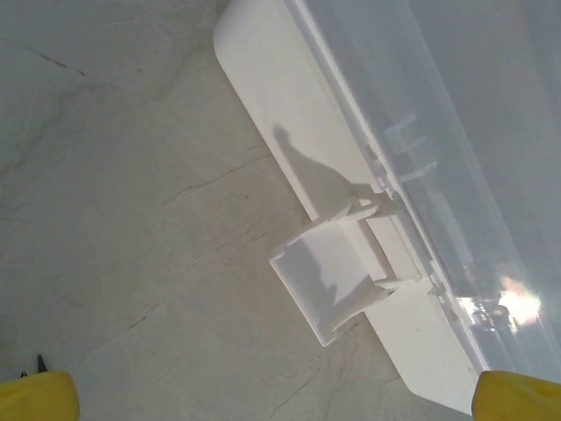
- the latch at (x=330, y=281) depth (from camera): 18.0 cm
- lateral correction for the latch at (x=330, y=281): Right
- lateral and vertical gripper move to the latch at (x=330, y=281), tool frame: 2.6 cm to the right, 2.2 cm down
